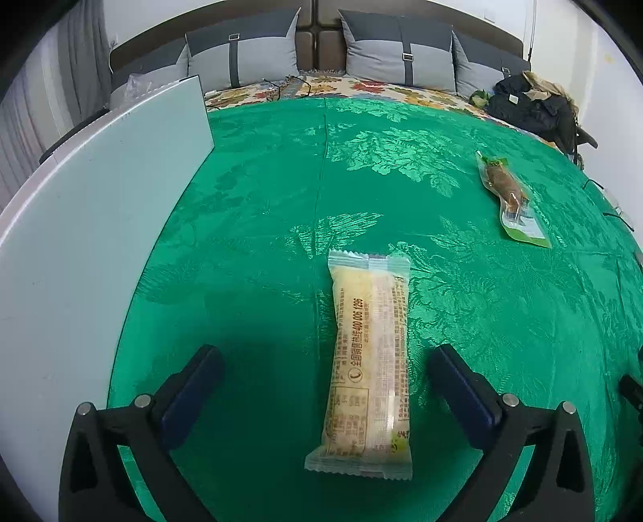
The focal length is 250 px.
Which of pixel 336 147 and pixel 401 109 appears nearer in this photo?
pixel 336 147

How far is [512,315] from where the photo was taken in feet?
0.406

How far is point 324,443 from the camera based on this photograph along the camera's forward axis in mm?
85

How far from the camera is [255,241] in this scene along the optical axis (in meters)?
0.161

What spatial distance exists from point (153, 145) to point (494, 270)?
0.906 ft

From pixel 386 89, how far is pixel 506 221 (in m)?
0.862

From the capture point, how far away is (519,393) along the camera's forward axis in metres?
0.095

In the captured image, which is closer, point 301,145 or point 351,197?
point 351,197

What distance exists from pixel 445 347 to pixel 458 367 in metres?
0.016

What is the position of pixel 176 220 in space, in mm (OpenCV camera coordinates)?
(-124, -46, 178)

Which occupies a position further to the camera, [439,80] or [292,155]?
[439,80]

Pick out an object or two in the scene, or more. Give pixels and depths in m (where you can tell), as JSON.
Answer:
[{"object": "brown snack", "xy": [512, 199], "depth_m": 0.172}, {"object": "long pale-yellow wrapped snack bar", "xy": [370, 366], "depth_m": 0.100}, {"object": "pale flat board", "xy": [101, 225]}]

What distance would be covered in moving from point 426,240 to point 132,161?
0.218m

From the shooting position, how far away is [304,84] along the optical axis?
770mm

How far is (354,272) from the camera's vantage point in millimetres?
132

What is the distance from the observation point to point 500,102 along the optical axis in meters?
0.706

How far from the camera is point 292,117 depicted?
309 mm

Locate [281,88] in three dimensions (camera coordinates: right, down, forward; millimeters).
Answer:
(-163, -710, 733)
